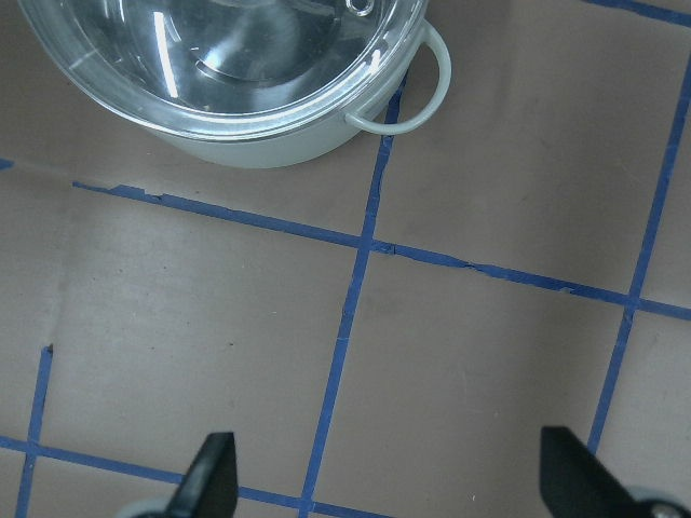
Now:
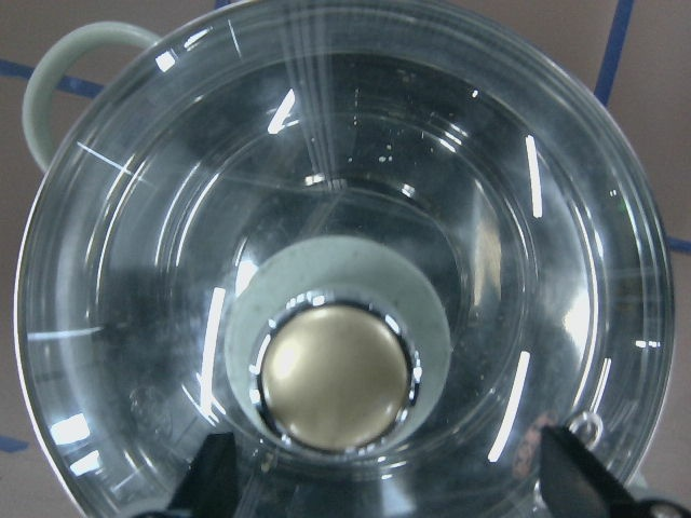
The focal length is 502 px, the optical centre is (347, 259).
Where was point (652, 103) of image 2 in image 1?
out of view
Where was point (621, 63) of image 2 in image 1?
out of view
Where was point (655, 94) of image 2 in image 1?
out of view
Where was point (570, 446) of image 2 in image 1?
on the gripper
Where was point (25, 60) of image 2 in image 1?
out of view
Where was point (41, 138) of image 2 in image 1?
out of view
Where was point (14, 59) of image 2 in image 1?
out of view
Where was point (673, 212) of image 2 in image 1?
out of view
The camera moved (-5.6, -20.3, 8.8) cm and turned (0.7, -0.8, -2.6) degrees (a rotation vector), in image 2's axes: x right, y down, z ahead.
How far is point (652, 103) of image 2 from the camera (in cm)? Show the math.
Same point in image 1: out of view, so can't triangulate
Depth: about 31.0 cm
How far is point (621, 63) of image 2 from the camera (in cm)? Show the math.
Same point in image 1: out of view, so can't triangulate
Depth: about 30.7 cm
